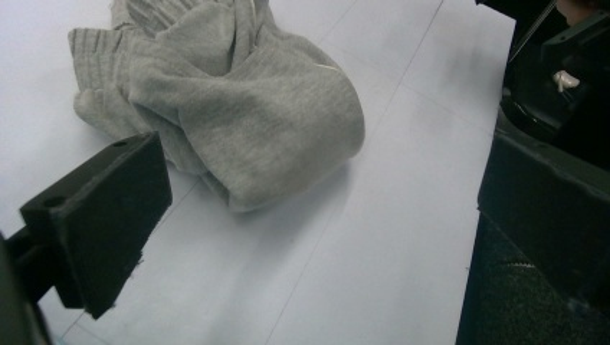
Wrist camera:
As the crow flies, the surface at (402, 153) to the surface at (301, 28) is 6.7 inches.
A string stretched from the surface at (65, 158) to the surface at (114, 233) would measure 7.1 inches.
The depth of the surface at (62, 164) is 7.9 inches.
